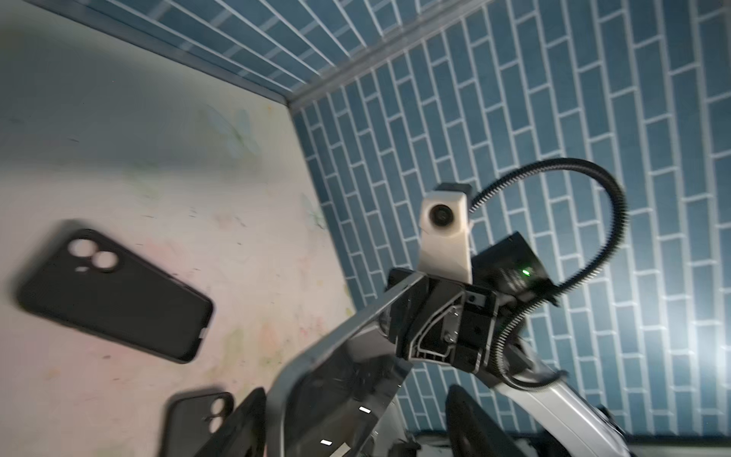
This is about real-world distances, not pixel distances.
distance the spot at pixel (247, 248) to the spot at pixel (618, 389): 90 cm
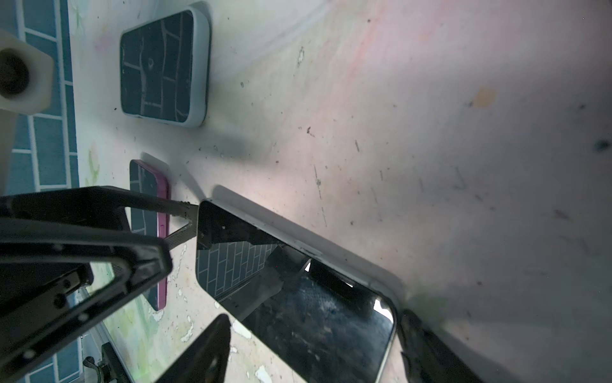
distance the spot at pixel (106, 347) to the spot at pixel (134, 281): 47 cm
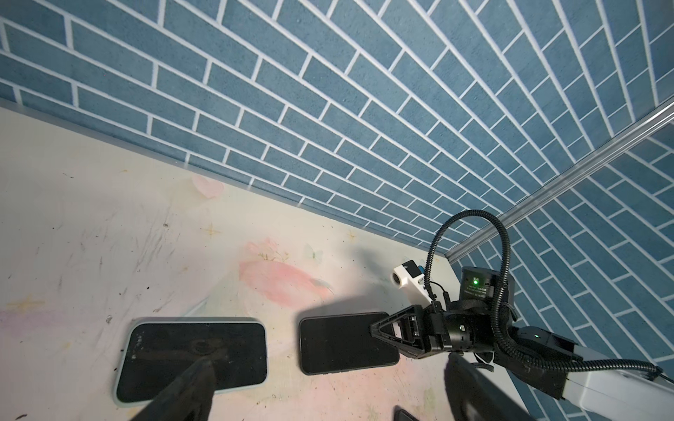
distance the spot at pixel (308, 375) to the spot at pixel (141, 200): 34 cm
